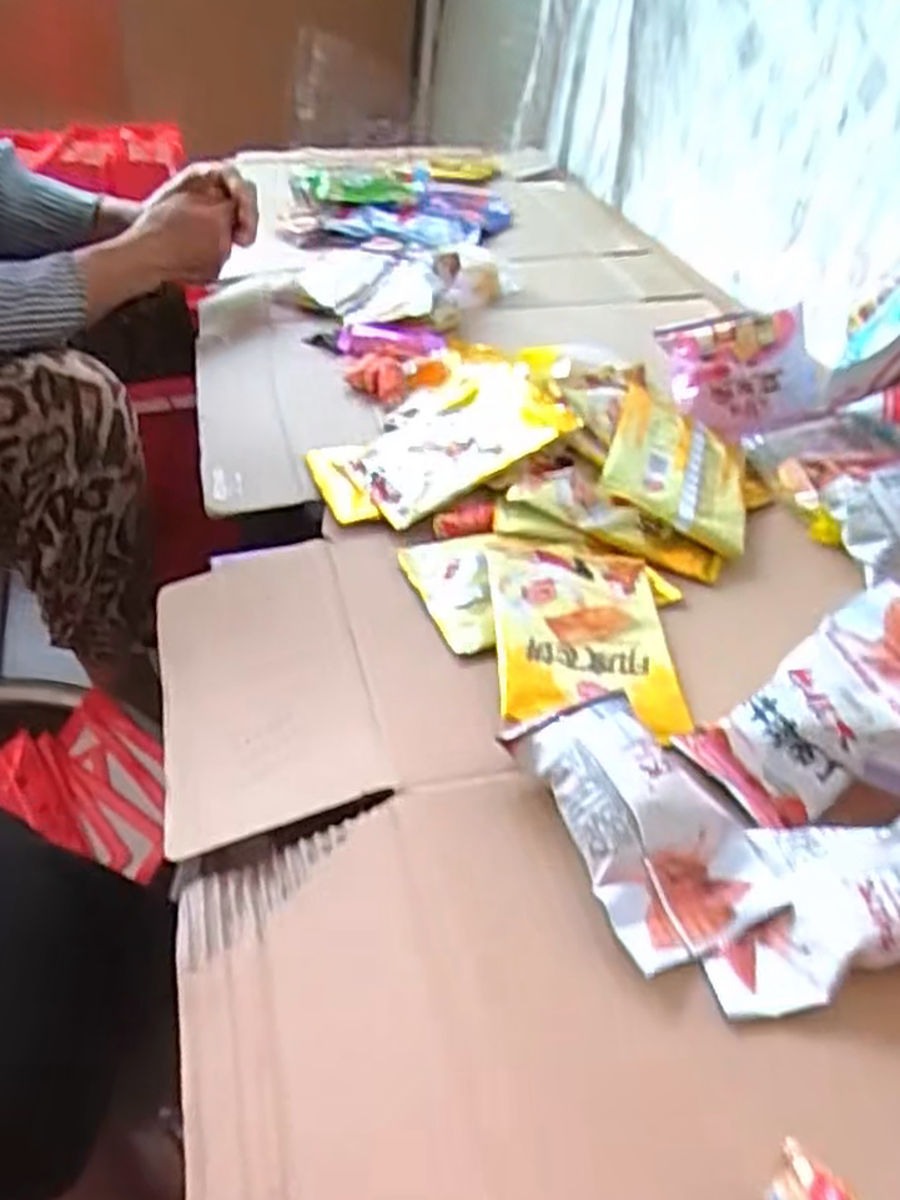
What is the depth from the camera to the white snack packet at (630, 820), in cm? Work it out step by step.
Edges: (577, 706), (719, 946)
Real span across the line of sight ~ 12.6 cm
Apparent span = sqrt((719 - 577)**2 + (946 - 706)**2) = 279 px
Focal length ~ 900 px
Depth = focal length * real span / apparent span = 900 * 12.6 / 279 = 40.6 cm
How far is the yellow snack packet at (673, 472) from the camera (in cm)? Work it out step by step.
Edges: (610, 441), (747, 517)
Real span across the line of sight ~ 11.0 cm
Apparent span = sqrt((747 - 610)**2 + (517 - 441)**2) = 157 px
Depth = focal length * real span / apparent span = 900 * 11.0 / 157 = 63.1 cm
